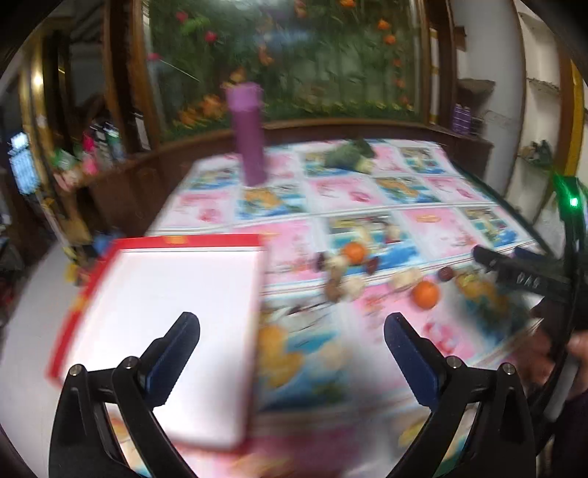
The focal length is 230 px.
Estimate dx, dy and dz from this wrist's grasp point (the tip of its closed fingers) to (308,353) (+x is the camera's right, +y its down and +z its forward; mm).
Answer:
(16, 66, 69)

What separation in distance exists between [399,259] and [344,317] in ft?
0.400

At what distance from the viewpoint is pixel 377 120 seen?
3.860 ft

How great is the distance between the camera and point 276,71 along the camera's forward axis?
102.4 cm

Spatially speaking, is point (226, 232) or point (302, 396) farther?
point (226, 232)

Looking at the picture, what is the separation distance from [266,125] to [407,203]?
1062mm

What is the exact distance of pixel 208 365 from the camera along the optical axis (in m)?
0.188

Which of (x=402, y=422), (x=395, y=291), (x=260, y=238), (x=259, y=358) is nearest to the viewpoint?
(x=402, y=422)

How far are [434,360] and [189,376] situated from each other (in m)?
0.206

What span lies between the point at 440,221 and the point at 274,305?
1.050 ft

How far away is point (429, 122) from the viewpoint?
45.87 inches

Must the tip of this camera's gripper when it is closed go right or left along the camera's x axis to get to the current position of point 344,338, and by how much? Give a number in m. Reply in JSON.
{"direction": "right", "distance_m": 0.052}

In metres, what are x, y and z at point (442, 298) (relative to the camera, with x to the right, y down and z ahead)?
(0.183, 0.060, 0.226)

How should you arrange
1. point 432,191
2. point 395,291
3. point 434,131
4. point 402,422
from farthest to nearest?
point 434,131 → point 432,191 → point 395,291 → point 402,422

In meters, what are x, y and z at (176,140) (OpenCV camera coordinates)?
(-0.736, -0.693, 1.196)

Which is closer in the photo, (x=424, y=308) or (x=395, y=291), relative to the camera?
(x=424, y=308)

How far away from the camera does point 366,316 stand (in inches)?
8.89

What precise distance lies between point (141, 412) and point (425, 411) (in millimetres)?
210

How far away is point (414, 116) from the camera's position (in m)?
1.165

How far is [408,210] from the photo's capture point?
369mm

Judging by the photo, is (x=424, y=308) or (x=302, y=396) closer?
(x=302, y=396)

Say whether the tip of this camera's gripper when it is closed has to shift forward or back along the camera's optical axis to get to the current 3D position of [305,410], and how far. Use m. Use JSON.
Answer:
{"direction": "forward", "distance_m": 0.026}

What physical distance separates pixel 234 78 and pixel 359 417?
146.6 cm

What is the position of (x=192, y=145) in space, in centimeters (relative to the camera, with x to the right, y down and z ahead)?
(-60.9, -62.8, 118.9)

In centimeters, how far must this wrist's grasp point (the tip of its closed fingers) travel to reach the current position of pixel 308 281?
14.3

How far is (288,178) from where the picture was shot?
19.89 inches

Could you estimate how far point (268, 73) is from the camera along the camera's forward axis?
3.353ft
